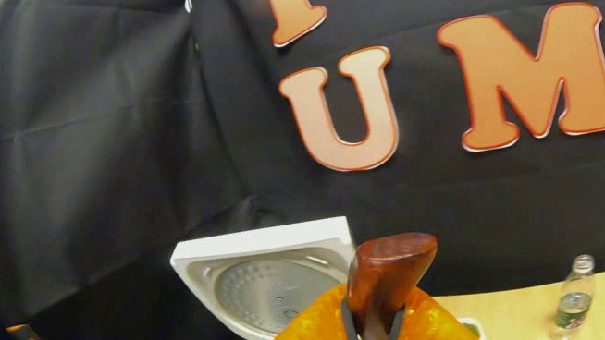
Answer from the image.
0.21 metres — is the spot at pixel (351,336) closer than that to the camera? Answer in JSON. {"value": true}
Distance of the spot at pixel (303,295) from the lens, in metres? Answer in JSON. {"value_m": 0.335}
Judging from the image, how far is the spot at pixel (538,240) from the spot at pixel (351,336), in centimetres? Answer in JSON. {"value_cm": 67.9}
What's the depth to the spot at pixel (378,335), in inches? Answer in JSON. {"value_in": 3.9}
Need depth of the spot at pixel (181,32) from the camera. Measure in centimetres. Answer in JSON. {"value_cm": 87.5}
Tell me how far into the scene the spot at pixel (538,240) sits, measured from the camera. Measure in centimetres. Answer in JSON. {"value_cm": 50.5}
